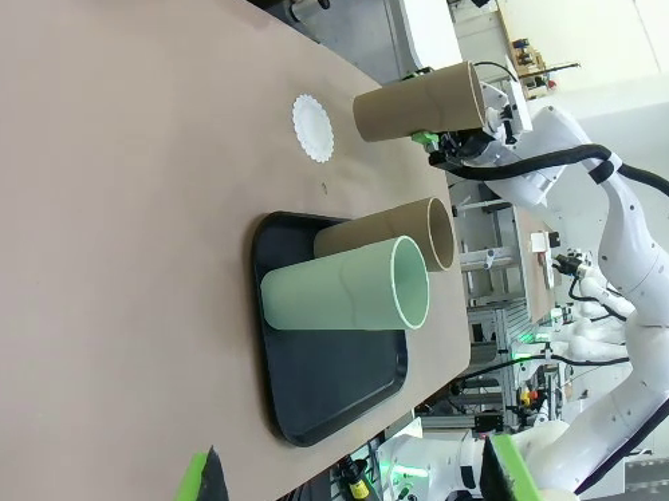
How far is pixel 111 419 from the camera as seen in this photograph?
0.33 m

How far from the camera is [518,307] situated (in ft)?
8.82

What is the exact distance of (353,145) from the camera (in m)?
0.75

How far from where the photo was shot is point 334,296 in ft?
1.45

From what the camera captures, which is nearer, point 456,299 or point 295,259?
point 295,259

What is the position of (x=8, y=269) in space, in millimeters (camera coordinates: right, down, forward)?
(-223, 11, 279)

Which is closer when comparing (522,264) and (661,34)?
(522,264)

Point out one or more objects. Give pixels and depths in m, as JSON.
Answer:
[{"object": "table", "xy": [86, 220], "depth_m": 0.340}, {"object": "tray", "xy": [314, 381], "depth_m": 0.554}]

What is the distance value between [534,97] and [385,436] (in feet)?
13.64

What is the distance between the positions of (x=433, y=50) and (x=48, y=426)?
1371 mm

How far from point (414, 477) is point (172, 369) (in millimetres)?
730

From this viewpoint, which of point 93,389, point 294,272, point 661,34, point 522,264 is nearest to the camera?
point 93,389

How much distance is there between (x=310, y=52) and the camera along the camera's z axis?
680mm

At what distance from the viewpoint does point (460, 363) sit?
104.0cm

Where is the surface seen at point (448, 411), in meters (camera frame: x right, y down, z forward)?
(0.691, 0.972, 2.754)

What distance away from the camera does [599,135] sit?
3786mm

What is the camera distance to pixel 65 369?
11.93 inches

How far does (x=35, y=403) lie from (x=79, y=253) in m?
0.12
